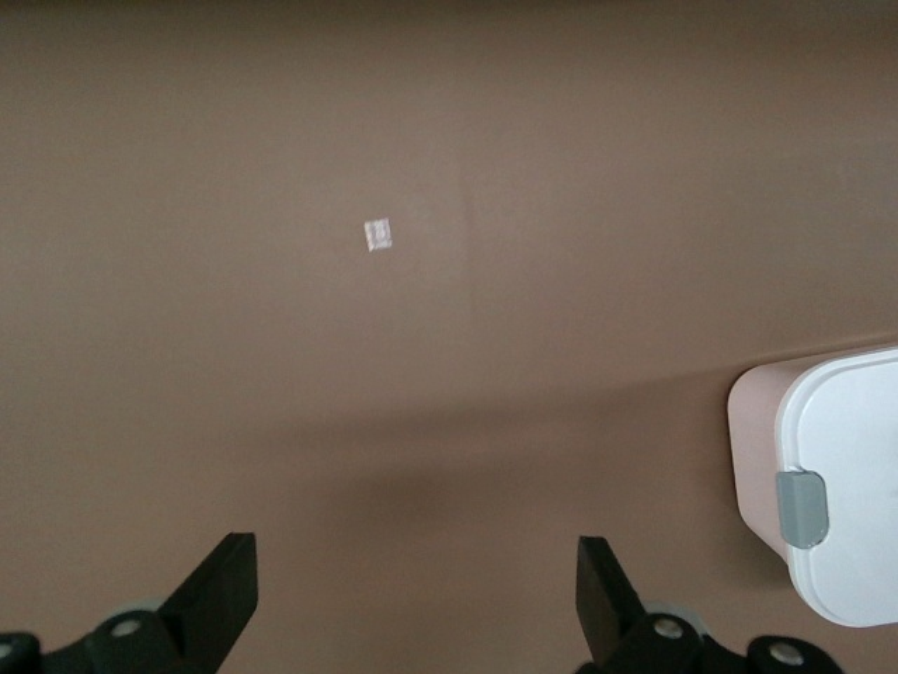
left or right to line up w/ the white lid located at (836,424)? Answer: right
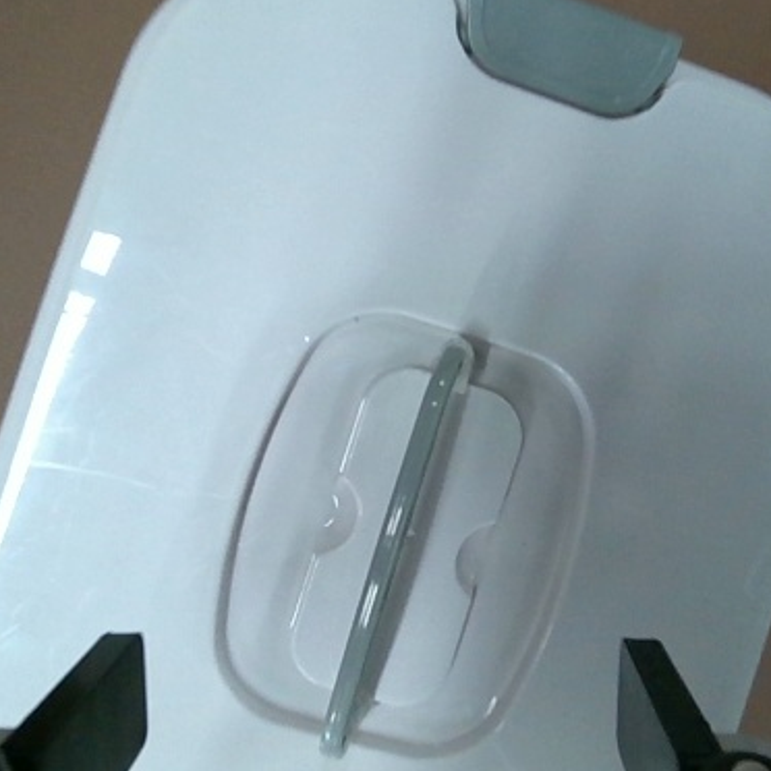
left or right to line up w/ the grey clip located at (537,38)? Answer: right
